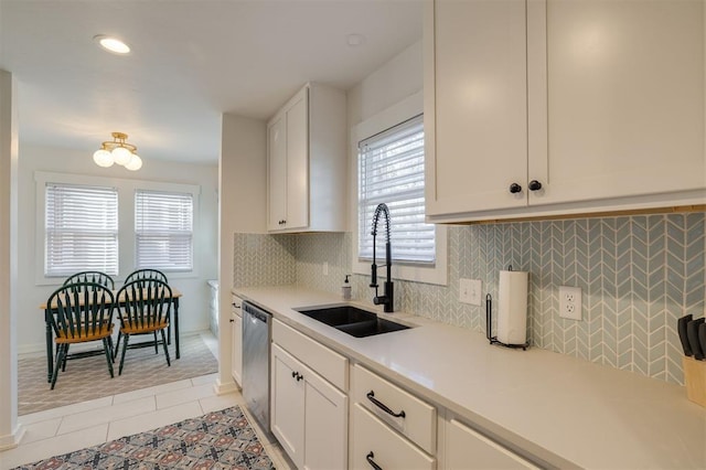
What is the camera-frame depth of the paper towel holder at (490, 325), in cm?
140.6
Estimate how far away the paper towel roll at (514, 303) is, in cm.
129.3
